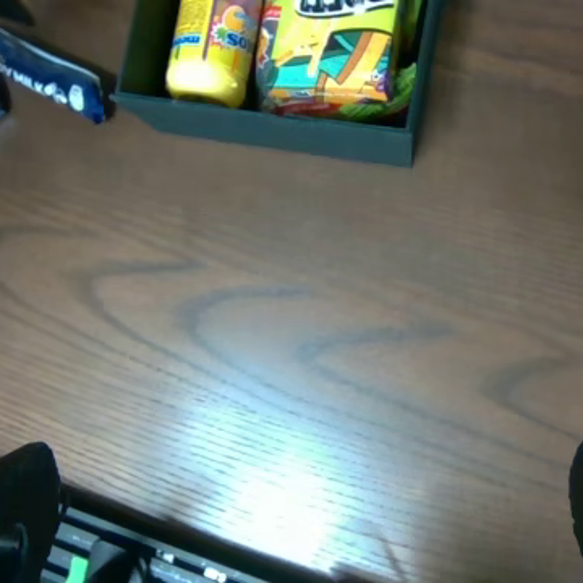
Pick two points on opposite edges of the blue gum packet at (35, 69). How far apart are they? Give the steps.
Actual size ≈ 3.3 cm
Opposite edges: (27, 86), (46, 50)
Apparent size = √((46 − 27)² + (86 − 50)²) = 41 px
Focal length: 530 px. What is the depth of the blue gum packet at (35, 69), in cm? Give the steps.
Depth = focal length × actual size ÷ apparent size = 530 × 3.3 ÷ 41 = 42.7 cm
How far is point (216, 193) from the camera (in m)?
0.41
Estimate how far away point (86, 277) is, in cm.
43.1
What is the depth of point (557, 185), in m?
0.37
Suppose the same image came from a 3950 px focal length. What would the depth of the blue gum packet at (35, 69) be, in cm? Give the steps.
Depth = focal length × actual size ÷ apparent size = 3950 × 3.3 ÷ 41 = 317.9 cm
